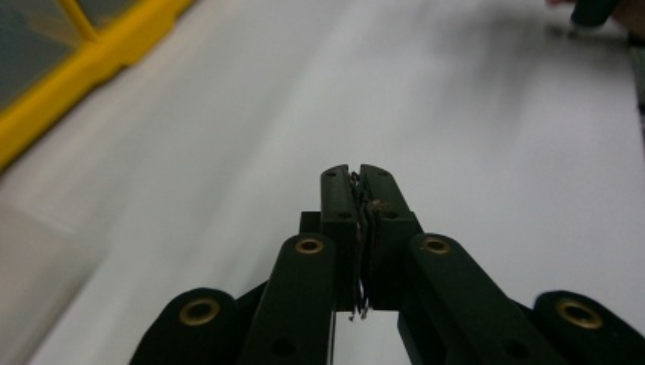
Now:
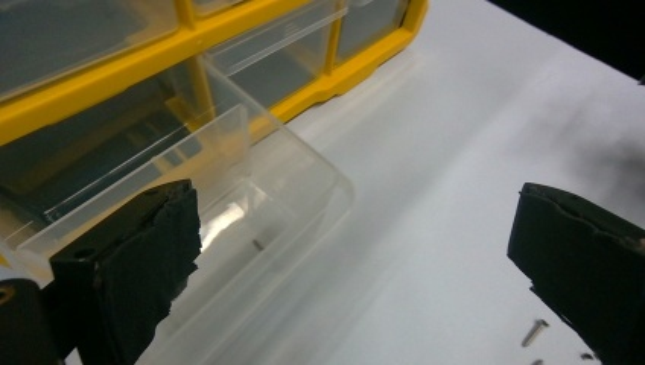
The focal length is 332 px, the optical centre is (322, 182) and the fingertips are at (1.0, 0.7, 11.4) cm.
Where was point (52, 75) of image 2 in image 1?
out of view
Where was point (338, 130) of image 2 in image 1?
[137, 106]
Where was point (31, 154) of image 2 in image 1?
out of view
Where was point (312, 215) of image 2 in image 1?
out of view
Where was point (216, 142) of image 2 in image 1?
out of view
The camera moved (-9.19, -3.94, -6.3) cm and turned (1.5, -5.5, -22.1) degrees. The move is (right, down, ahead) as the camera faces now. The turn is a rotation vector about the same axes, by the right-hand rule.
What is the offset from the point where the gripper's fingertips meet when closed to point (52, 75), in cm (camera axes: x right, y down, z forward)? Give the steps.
In image 1: out of view, so can't triangulate
Depth by eye ≈ 13.8 cm
Right of the camera ≈ -11.4 cm
Down from the camera ≈ -4.5 cm
From the fingertips = (right, down, depth) - fingertips = (-11.4, -4.5, 13.8) - (1.0, 0.7, 11.4) = (-12.4, -5.2, 2.4) cm
Between the fingers? no
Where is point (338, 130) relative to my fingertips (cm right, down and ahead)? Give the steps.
In image 1: (137, 106)
Lens distortion: small
With the camera's turn undone = (137, 106) rotated by (-1.5, 5.5, 22.1) degrees = (215, 63)
Shift in x = 215 - 338 = -123 px
Pixels from centre = 215 - 322 = -107 px
Depth = (focal length × move right - pixels from centre × move ahead) / shift = (332 × (-9.19) - (-107) × (-6.3)) / (-123) = (-3051.08 - 674.1) / (-123) = -3725.18 / (-123) = 30.3 cm
Right of the camera = (x - centre x) × depth / focal length = (338 - 322) × 30.3 / 332 = 1.5 cm
Down from the camera = (y - centre y) × depth / focal length = (130 - 182) × 30.3 / 332 = -4.7 cm
From the fingertips = (right, down, depth) - fingertips = (1.5, -4.7, 30.3) - (1.0, 0.7, 11.4) = (0.5, -5.4, 18.9) cm
Between the fingers? no
